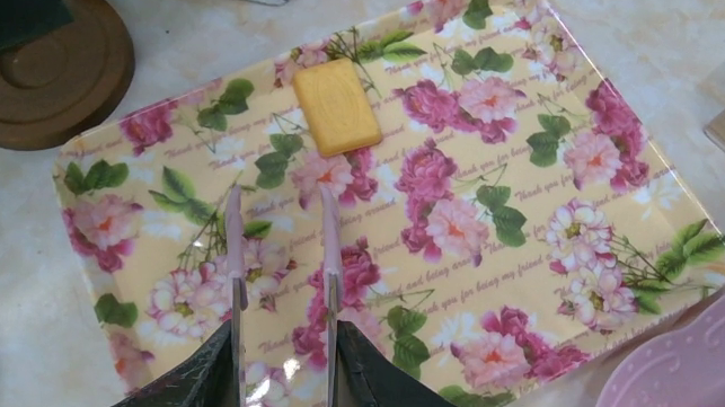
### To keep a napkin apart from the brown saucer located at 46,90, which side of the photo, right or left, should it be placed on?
right

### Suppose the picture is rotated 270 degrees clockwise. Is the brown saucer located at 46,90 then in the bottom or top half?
bottom

